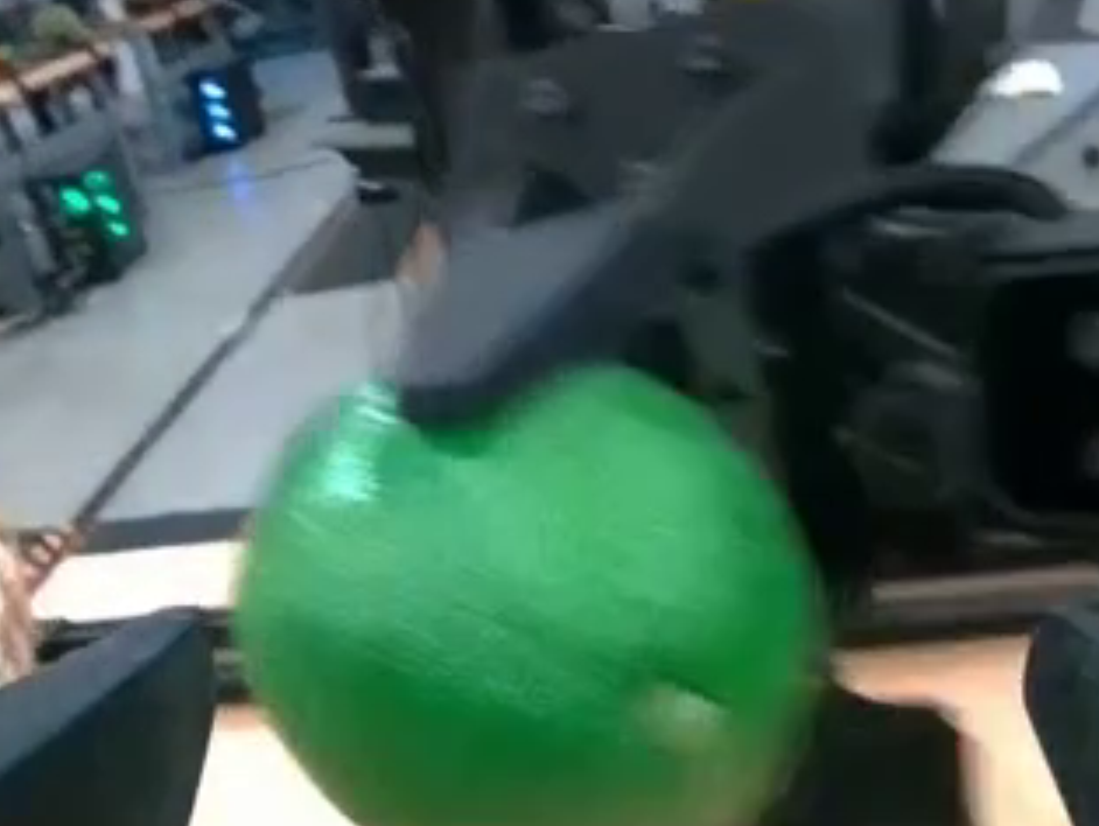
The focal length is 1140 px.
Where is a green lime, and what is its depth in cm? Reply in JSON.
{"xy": [533, 638], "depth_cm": 11.5}
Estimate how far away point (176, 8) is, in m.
5.394
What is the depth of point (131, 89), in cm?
545.2
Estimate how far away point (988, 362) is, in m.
0.185
